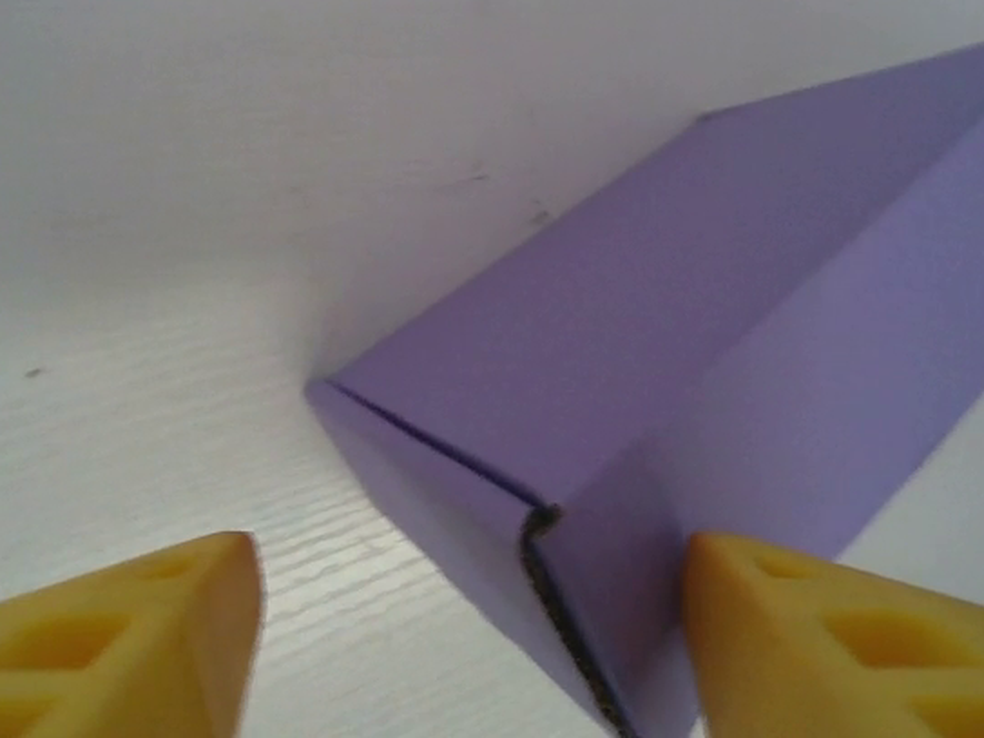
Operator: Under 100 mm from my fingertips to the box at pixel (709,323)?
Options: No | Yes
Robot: Yes
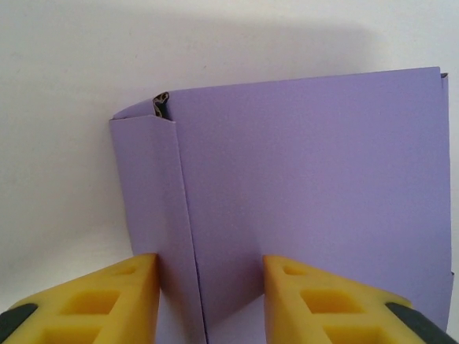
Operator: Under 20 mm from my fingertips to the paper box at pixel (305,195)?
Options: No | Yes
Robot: No
